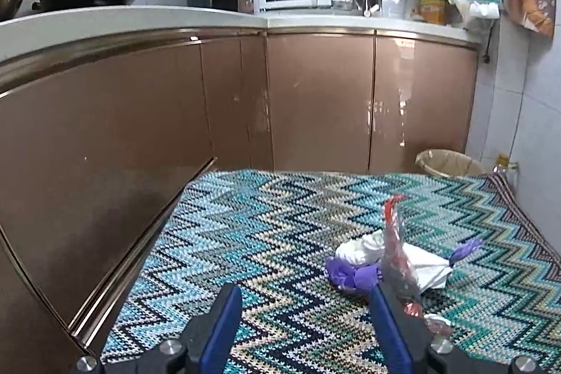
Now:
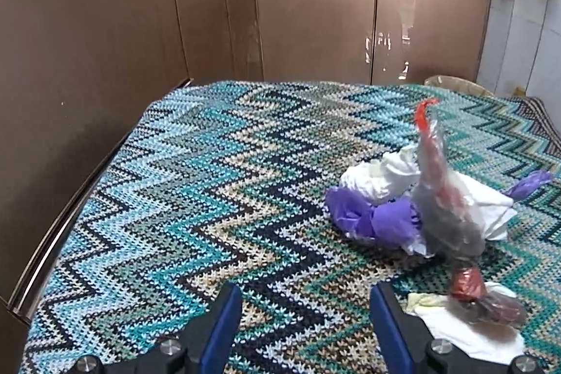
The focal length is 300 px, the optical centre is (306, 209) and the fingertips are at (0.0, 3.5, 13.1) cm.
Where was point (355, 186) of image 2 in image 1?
[344, 256]
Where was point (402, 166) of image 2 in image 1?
[373, 244]
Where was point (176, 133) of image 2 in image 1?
[215, 211]
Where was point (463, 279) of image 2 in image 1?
[406, 309]
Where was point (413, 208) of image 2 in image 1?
[379, 270]
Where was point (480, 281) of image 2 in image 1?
[418, 311]
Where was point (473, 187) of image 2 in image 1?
[415, 255]
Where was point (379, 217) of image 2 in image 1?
[359, 275]
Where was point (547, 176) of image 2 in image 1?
[497, 239]
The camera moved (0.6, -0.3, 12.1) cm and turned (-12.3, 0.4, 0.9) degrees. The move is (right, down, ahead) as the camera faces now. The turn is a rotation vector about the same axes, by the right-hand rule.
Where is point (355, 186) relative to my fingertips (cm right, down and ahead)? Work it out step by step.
In image 1: (344, 256)
Lens distortion: small
Without the rotation = (344, 256) rotated by (12.3, -0.4, -0.9) degrees = (342, 191)
Shift in x = 342 − 355 = -13 px
Pixels from centre = 342 − 306 = 36 px
Depth = (focal length × move right − pixels from centre × move ahead) / shift = (300 × 0.6 − 36 × 12.1) / (-13) = (180 − 435.6) / (-13) = -255.6 / (-13) = 19.7 cm
Right of the camera = (x − centre x) × depth / focal length = (355 − 306) × 19.7 / 300 = 3.2 cm
Down from the camera = (y − centre y) × depth / focal length = (186 − 209) × 19.7 / 300 = -1.5 cm
Offset = (right, down, depth) − fingertips = (3.2, -1.5, 19.7) − (0.0, 3.5, 13.1) = (3.2, -5.0, 6.6) cm
Between the fingers? no
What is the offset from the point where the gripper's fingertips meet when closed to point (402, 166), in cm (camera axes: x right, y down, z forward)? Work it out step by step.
In image 1: (373, 244)
Lens distortion: too large to triangulate
Depth by eye ≈ 18.6 cm
Right of the camera ≈ 6.3 cm
Down from the camera ≈ -2.8 cm
Offset = (right, down, depth) − fingertips = (6.3, -2.8, 18.6) − (0.0, 3.5, 13.1) = (6.3, -6.3, 5.5) cm
Between the fingers? no
